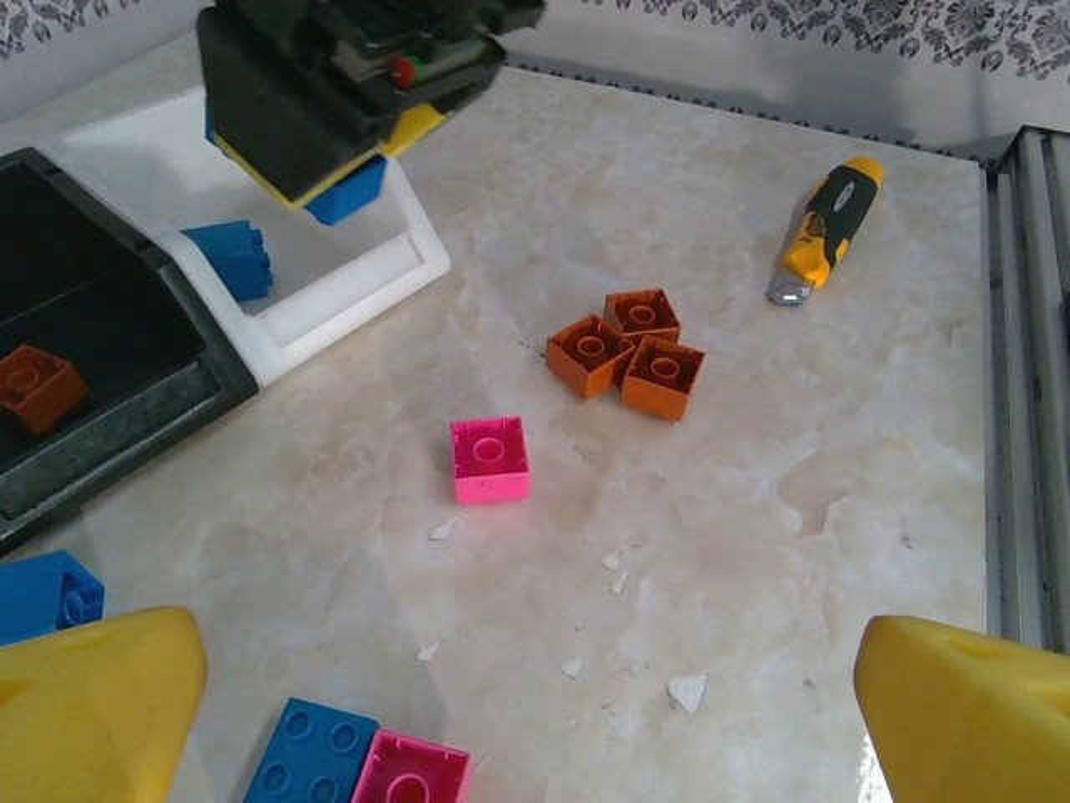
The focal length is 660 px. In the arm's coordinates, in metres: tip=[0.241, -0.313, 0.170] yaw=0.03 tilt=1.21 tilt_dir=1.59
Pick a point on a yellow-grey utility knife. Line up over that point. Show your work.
Yellow-grey utility knife: at (820, 226)
Going straight down, the gripper lands: below the picture
Gap right in the picture ~ 0.179 m
Gap up in the picture ~ 0.312 m
Picture right, in the arm's axes = (cos(yaw), sin(yaw)) = (cos(0.03), sin(0.03)) = (1.000, 0.030)
Picture up, in the arm's axes = (-sin(yaw), cos(yaw)) = (-0.030, 1.000)
Move = gap right * picture right + gap up * picture up = 0.179 * (1.000, 0.030) + 0.312 * (-0.030, 1.000) = (0.170, 0.317) m
New position = tip + move = (0.241, -0.313) + (0.170, 0.317) = (0.411, 0.004) m
Distance to move = sqrt(0.170**2 + 0.317**2) = 0.360 m
Lined up before moving (within 0.02 m)? 0.360 >= 0.02, so no
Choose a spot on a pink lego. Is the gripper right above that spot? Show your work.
Pink lego: at (490, 460)
Going straight down, the gripper lands: below the picture
Gap right in the picture ~ -0.013 m
Gap up in the picture ~ 0.134 m
Picture right, in the arm's axes = (cos(yaw), sin(yaw)) = (cos(0.03), sin(0.03)) = (1.000, 0.030)
Picture up, in the arm's axes = (-sin(yaw), cos(yaw)) = (-0.030, 1.000)
Move = gap right * picture right + gap up * picture up = -0.013 * (1.000, 0.030) + 0.134 * (-0.030, 1.000) = (-0.017, 0.134) m
New position = tip + move = (0.241, -0.313) + (-0.017, 0.134) = (0.224, -0.179) m
Distance to move = sqrt((-0.017)**2 + 0.134**2) = 0.135 m
Lined up (within 0.02 m)? 0.135 >= 0.02, so no
